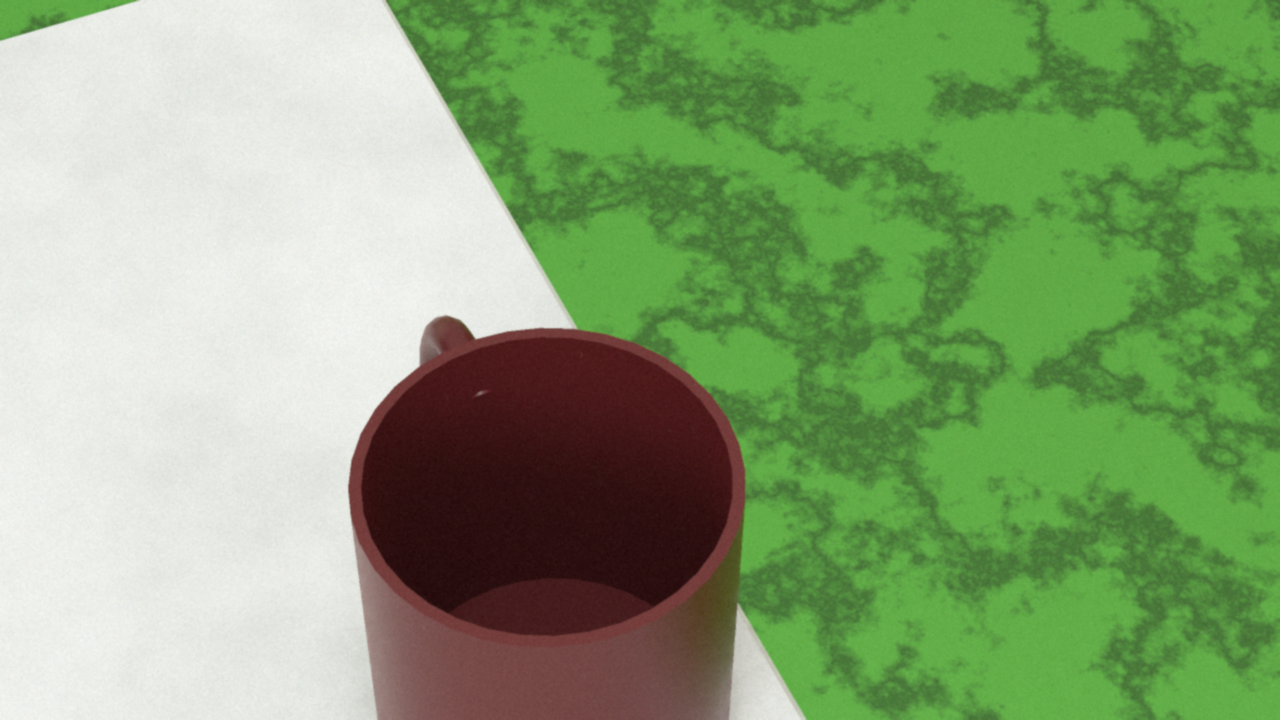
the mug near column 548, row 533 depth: 26.2 inches.
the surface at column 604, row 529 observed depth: 26.1 inches.
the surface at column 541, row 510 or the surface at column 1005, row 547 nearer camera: The surface at column 541, row 510.
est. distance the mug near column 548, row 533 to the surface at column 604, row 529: 0.6 inches.
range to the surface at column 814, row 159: 70.1 inches.
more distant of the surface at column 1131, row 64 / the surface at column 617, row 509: The surface at column 1131, row 64.
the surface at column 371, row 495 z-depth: 23.4 inches.
